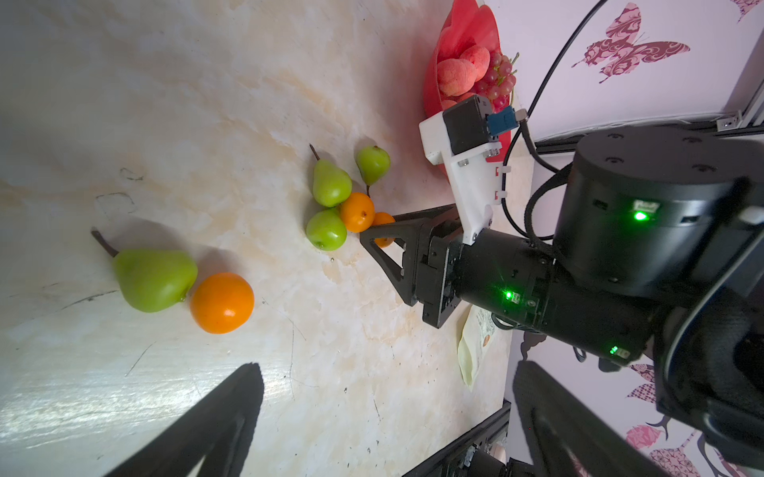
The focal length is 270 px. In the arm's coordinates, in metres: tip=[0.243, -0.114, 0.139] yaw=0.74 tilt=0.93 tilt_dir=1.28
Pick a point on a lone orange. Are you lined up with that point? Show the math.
Lone orange: at (222, 302)
Where the gripper would land if lowered vertically: (252, 312)
Gap right in the image ≈ -0.017 m
Gap up in the image ≈ 0.010 m
Image right, in the arm's axes = (cos(yaw), sin(yaw)) = (cos(0.74), sin(0.74)) = (0.738, 0.674)
Image up, in the arm's axes = (-sin(yaw), cos(yaw)) = (-0.674, 0.738)
Move = gap right × image right + gap up × image up = -0.017 × (0.738, 0.674) + 0.010 × (-0.674, 0.738) = (-0.019, -0.004) m
Goal = tip + move = (0.243, -0.114) + (-0.019, -0.004) = (0.224, -0.118) m
Length of the move = √((-0.019)² + (-0.004)²) = 0.019 m
Lined up (within 0.02 m)? 0.019 < 0.02, so yes
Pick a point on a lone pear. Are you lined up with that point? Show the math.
Lone pear: at (155, 278)
Where the gripper would land if lowered vertically: (252, 312)
Gap right in the image ≈ -0.044 m
Gap up in the image ≈ 0.027 m
Image right, in the arm's axes = (cos(yaw), sin(yaw)) = (cos(0.74), sin(0.74)) = (0.738, 0.674)
Image up, in the arm's axes = (-sin(yaw), cos(yaw)) = (-0.674, 0.738)
Move = gap right × image right + gap up × image up = -0.044 × (0.738, 0.674) + 0.027 × (-0.674, 0.738) = (-0.051, -0.010) m
Goal = tip + move = (0.243, -0.114) + (-0.051, -0.010) = (0.192, -0.124) m
Length of the move = √((-0.051)² + (-0.010)²) = 0.052 m
Lined up (within 0.02 m)? 0.052 ≥ 0.02, so no
